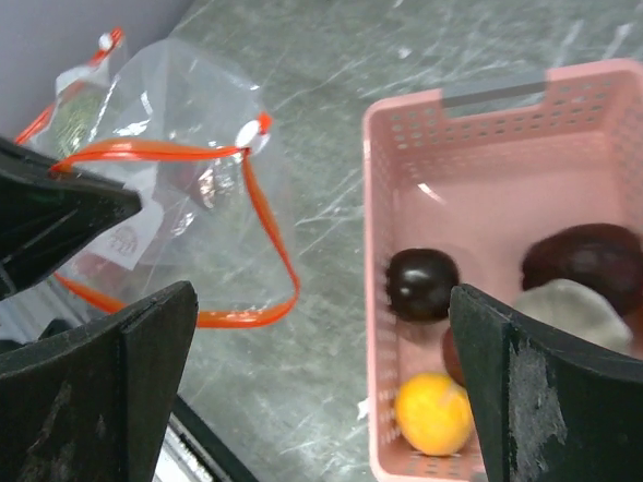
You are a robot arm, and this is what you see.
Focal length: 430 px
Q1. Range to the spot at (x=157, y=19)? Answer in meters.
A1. 0.608 m

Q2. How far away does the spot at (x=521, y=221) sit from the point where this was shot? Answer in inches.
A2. 14.6 in

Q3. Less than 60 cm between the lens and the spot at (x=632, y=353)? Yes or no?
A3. yes

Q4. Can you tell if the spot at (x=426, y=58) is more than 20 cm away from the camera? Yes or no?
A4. yes

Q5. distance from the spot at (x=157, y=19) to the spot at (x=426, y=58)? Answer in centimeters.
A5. 39.5 cm

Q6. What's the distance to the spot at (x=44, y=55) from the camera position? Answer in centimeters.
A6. 52.8 cm

